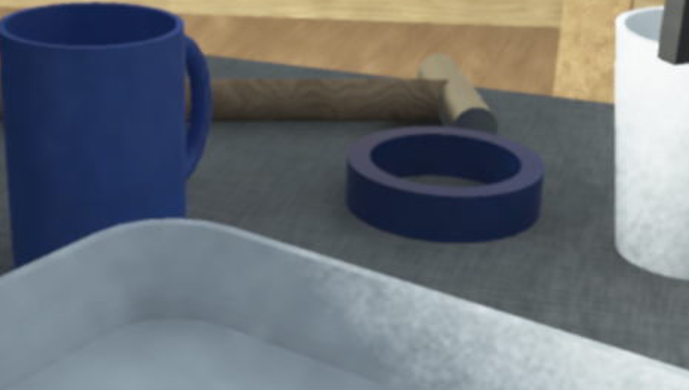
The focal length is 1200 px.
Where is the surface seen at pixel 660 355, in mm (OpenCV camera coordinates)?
(124, 63, 477)

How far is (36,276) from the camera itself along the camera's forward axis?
424 millimetres

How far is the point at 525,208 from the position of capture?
0.58 metres

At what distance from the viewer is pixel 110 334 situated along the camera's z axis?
1.528 ft

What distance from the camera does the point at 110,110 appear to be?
467 millimetres

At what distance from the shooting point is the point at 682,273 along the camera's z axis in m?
0.54

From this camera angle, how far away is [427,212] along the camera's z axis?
56.2cm

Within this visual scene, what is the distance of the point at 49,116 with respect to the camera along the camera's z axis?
0.47 m

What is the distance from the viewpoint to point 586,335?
48.9cm
